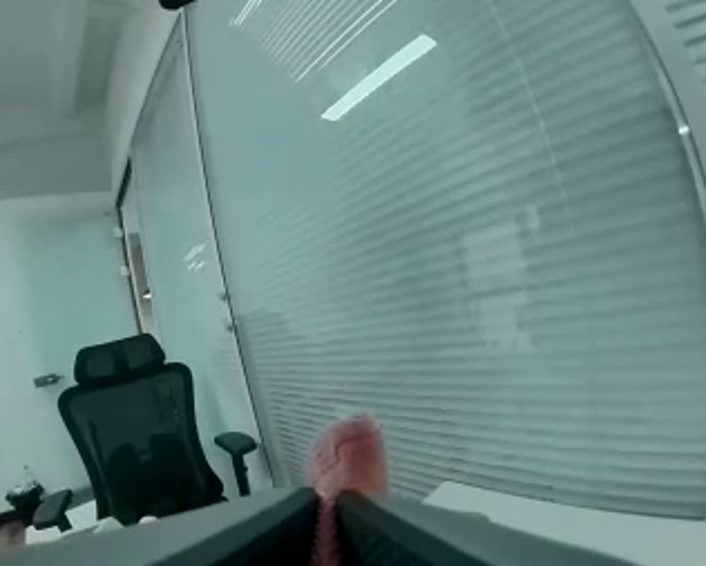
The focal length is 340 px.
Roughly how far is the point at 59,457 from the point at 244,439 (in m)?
2.363

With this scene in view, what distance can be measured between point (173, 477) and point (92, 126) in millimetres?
3374

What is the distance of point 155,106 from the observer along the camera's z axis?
1522 mm

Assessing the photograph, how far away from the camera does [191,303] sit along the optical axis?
134.4 centimetres

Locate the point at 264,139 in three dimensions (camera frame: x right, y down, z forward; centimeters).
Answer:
(-22.1, -36.9, 81.7)

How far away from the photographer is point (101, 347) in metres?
1.146

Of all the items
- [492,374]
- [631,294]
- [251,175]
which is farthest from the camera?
[251,175]

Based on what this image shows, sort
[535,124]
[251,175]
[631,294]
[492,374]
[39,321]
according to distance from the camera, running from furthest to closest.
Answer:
[39,321] > [251,175] > [492,374] > [535,124] > [631,294]

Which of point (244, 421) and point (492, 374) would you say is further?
point (244, 421)

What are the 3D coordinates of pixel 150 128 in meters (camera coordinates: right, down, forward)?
(-1.083, -0.865, 1.591)

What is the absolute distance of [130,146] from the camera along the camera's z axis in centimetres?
193.9

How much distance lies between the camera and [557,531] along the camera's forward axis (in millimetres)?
316

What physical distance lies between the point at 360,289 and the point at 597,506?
52.3 cm

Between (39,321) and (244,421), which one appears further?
(39,321)

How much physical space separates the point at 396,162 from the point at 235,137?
599 millimetres

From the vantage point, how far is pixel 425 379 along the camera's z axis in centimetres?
56.2

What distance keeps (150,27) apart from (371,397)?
2.145 metres

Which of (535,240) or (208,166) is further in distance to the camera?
(208,166)

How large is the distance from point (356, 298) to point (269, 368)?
0.435m

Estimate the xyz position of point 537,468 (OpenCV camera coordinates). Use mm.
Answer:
(279, 269, 425)

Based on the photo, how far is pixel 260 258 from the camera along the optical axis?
89.2cm

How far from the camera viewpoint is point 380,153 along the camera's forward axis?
0.574m

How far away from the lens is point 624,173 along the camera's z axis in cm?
33.0
